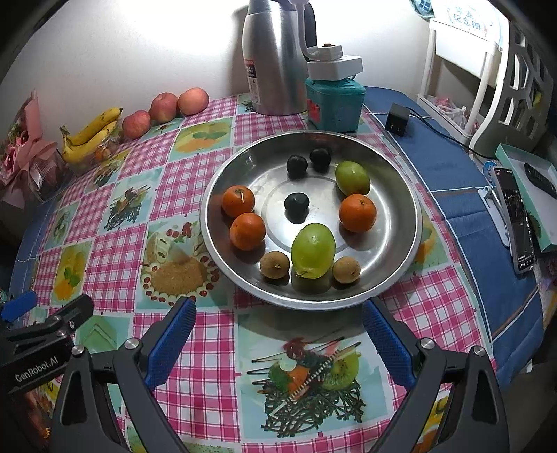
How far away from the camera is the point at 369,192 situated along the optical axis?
0.240 meters

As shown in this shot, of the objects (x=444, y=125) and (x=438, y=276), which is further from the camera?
(x=444, y=125)

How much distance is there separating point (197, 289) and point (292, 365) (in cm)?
11.9

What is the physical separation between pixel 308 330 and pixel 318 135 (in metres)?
0.239

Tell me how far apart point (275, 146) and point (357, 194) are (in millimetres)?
132

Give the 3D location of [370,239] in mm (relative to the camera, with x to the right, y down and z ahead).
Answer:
(98, -1, 210)

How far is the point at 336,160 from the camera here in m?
0.267

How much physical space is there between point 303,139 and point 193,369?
29.8 cm

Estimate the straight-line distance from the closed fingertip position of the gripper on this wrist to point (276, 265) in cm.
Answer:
5.7

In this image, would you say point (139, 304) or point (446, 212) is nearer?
point (139, 304)

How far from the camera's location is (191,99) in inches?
14.72

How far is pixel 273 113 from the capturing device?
355 millimetres

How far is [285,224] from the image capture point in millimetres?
231

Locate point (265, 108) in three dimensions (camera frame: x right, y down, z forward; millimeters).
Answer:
(-24, -250, 351)

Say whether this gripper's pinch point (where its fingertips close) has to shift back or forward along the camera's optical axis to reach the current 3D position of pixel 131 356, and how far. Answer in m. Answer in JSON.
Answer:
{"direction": "back", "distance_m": 0.076}

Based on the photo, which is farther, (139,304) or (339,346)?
(139,304)

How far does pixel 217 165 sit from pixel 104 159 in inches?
14.23

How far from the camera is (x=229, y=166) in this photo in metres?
0.244

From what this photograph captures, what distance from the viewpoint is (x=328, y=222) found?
8.95 inches

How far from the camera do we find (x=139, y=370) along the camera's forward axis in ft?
0.160

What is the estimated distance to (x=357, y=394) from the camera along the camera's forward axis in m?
0.128

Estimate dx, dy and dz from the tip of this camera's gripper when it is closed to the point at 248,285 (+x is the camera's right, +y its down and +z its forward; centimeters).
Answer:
(-2.4, 0.0, 3.6)

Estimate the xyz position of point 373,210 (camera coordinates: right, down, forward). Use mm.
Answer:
(95, -28, 194)

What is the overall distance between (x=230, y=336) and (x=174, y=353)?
107 mm

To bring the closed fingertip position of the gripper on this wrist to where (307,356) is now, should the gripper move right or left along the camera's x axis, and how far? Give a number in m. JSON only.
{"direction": "right", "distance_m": 0.023}

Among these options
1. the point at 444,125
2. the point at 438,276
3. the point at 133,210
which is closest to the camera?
the point at 438,276

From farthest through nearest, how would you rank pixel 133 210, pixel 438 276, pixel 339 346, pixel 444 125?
pixel 444 125
pixel 133 210
pixel 438 276
pixel 339 346
